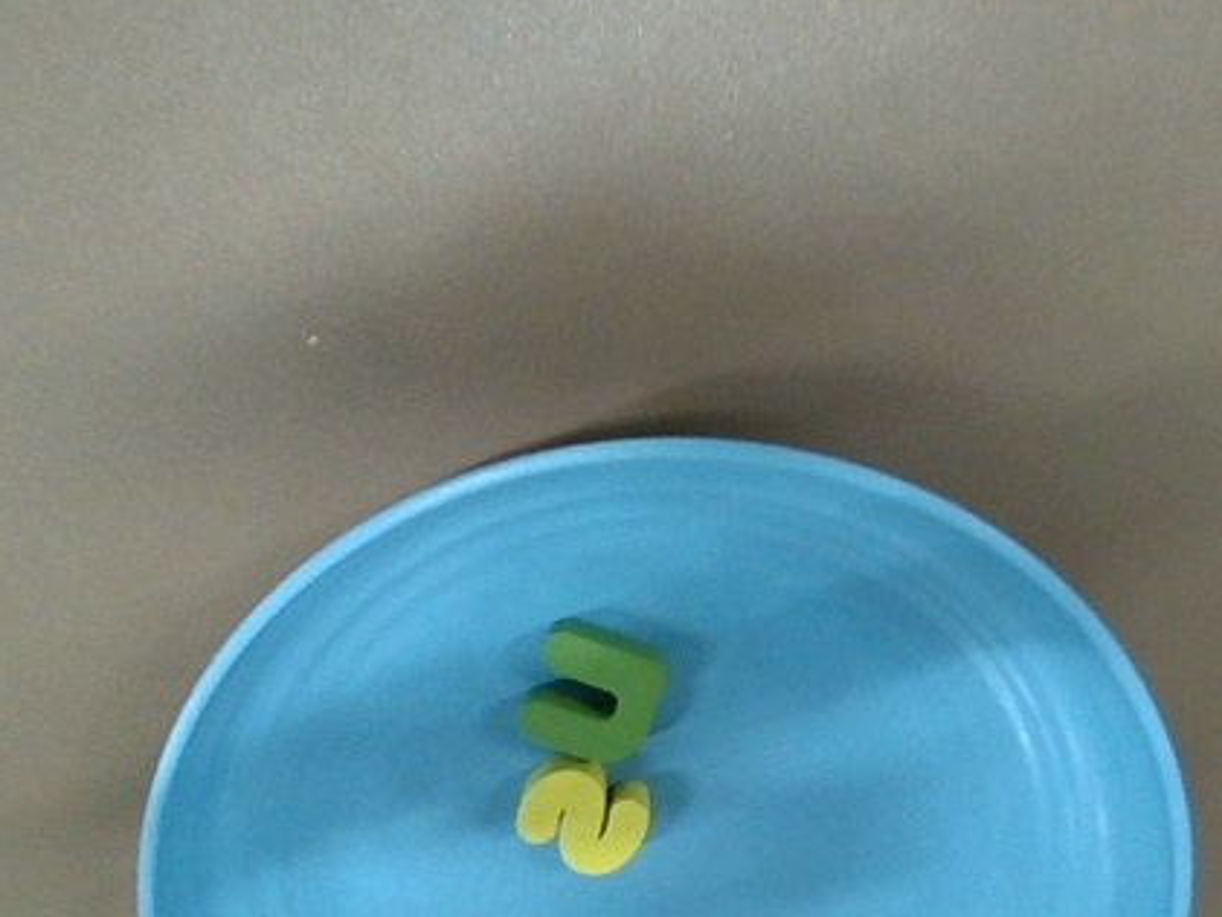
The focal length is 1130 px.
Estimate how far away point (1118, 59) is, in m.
0.182
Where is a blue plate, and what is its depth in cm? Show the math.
Pixel: (1002, 744)
Edges: (140, 853), (1191, 853)
Size in pixels = 1191 − 140 = 1051 px
Actual size ≈ 19.0 cm
Distance from the camera = focal length × actual size / size in pixels = 1130 × 19.0 / 1051 = 20.4 cm
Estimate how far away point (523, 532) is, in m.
0.196
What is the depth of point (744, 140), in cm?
18.5
